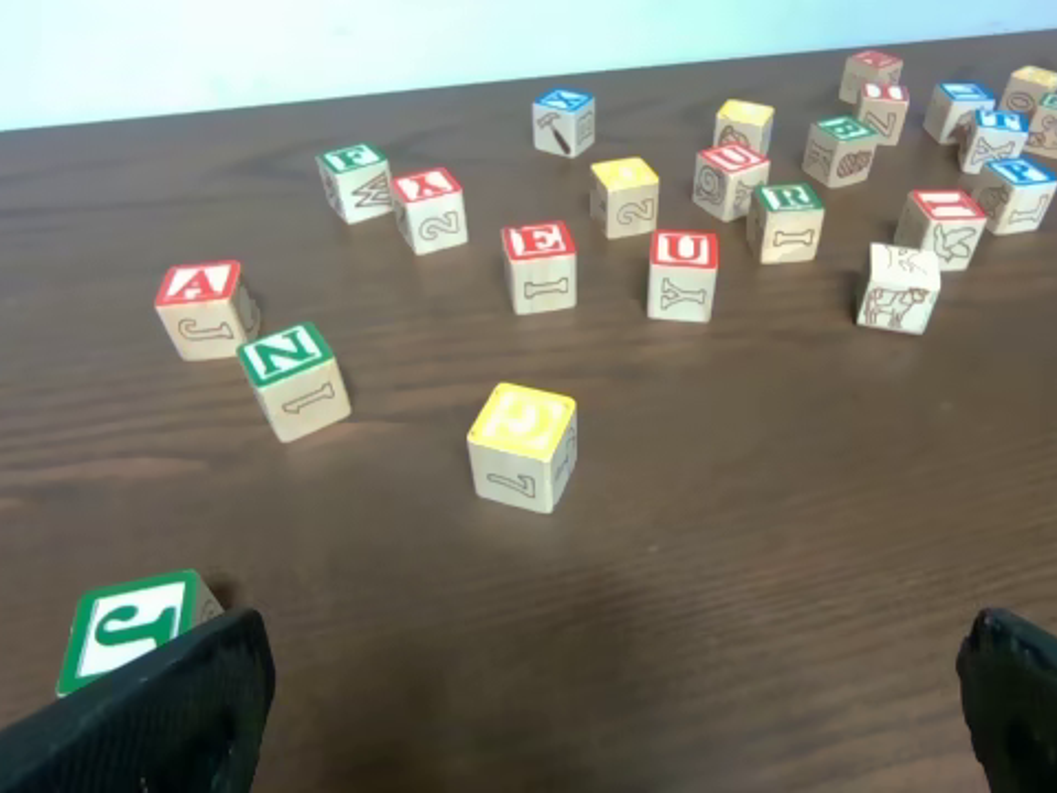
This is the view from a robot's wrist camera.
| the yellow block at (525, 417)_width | 1 inch |
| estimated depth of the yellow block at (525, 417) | 10 inches |
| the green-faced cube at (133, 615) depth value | 7 inches |
